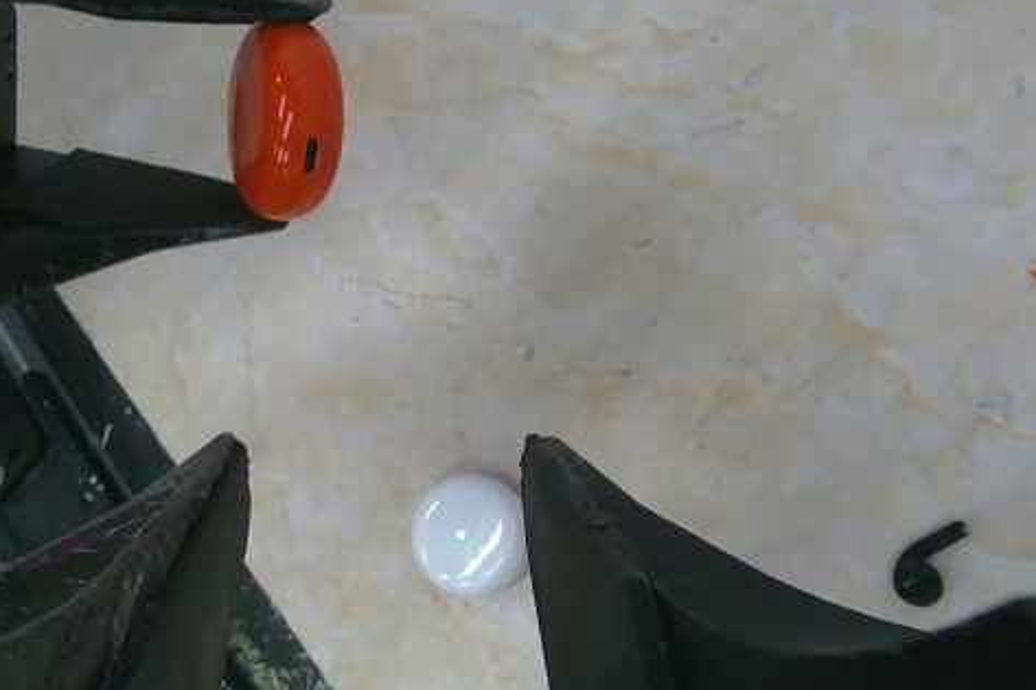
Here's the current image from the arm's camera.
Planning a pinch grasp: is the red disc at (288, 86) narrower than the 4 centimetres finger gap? yes
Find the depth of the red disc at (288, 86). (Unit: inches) roughly 7.6 inches
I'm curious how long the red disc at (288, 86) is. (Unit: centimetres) roughly 4.6 centimetres
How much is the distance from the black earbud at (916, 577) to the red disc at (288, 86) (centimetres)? roughly 26.0 centimetres
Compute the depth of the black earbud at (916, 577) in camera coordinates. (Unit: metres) roughly 0.288 metres
